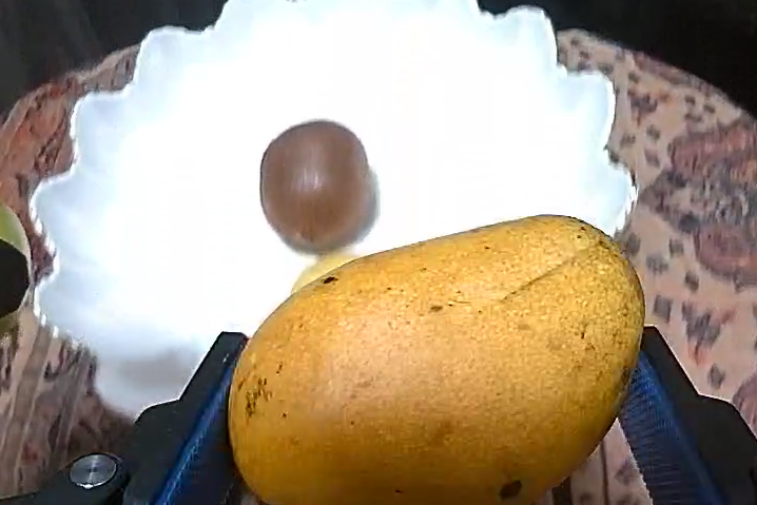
(1) Would a robot that believes the yellow mango at pixel (438, 372) is further left than the kiwi at pixel (315, 183) in this view be mistaken?
Solution: yes
(2) Suppose the image were accidentally flipped horizontally. Would the kiwi at pixel (315, 183) then show up to the left or right of the yellow mango at pixel (438, 372)?
Solution: right
(3) If the camera were level and pointing due north, would the patterned cloth at pixel (723, 178) be toward the west or east?
Solution: east
(4) Gust hitting the patterned cloth at pixel (723, 178) on its centre-facing side: would it move right or left in the photo?
Solution: right
